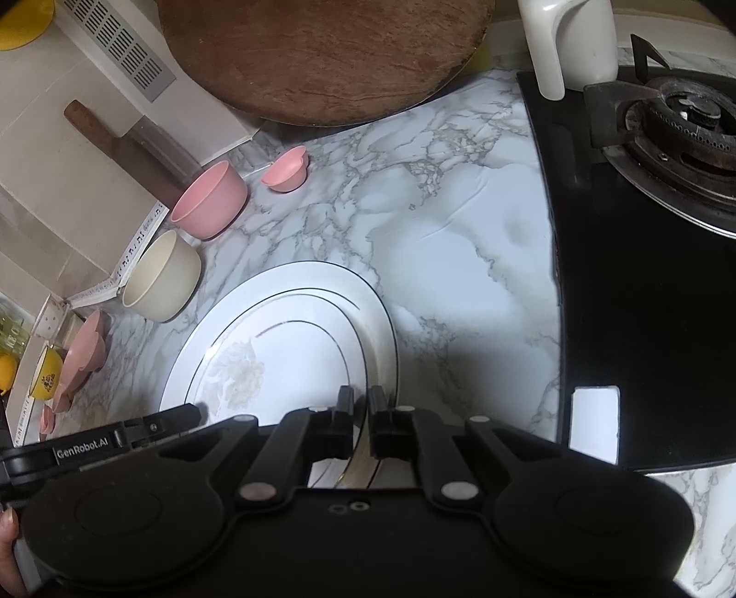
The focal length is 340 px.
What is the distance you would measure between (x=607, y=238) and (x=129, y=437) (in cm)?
31.3

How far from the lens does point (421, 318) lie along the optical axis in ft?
0.693

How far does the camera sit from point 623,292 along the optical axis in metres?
0.145

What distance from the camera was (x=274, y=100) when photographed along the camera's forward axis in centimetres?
36.6

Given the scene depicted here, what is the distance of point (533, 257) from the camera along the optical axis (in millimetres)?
193

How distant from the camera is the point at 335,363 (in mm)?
185

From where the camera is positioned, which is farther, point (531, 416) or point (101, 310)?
point (101, 310)

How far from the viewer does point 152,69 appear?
1.080 feet

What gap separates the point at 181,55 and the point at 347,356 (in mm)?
423

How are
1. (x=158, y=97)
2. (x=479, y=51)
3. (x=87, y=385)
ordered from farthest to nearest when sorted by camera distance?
1. (x=87, y=385)
2. (x=158, y=97)
3. (x=479, y=51)

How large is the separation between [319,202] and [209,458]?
1.024 ft

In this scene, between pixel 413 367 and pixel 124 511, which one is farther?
pixel 413 367

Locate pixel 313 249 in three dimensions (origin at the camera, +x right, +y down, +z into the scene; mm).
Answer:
(-41, -57, 303)

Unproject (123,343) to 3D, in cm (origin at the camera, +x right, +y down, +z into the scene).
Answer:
(-36.3, 4.7, 43.5)

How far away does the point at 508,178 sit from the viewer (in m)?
0.236

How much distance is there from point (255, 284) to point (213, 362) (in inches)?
2.52

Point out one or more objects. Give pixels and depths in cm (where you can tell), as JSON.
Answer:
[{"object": "pale flower", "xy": [244, 377], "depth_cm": 21.5}, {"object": "cream bowl", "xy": [161, 281], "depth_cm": 32.9}, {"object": "pink bowl", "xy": [209, 203], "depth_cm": 38.1}, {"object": "black gas hob", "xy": [644, 276], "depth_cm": 14.1}, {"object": "small pink heart dish", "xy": [285, 170], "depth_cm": 40.0}, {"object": "yellow bowl", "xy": [46, 373]}]

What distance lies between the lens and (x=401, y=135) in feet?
1.113
